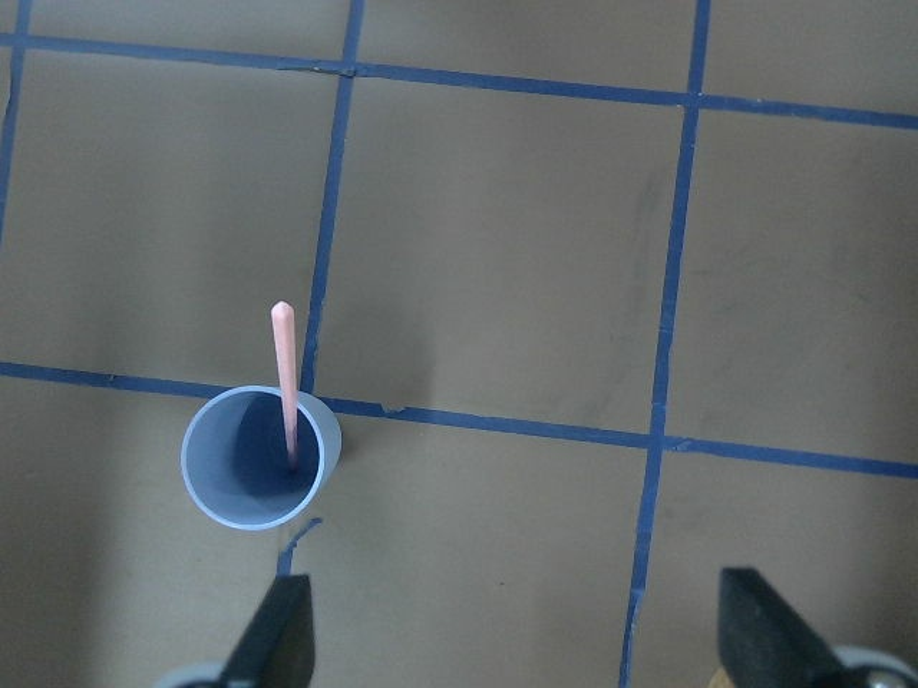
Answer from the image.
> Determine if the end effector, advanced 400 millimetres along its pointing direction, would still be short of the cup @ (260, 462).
No
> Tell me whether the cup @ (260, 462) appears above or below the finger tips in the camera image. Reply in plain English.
The cup @ (260, 462) appears above the finger tips in the camera image.
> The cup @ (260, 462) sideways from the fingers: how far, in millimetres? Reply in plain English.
The off-center distance of the cup @ (260, 462) from the gripper centerline is 148 millimetres to the left.
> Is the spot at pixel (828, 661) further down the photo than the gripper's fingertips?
Yes.
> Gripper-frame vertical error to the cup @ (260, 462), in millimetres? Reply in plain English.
The TCP, moving up or down in the gripper's own frame to center on the cup @ (260, 462), needs to go 53 millimetres down.
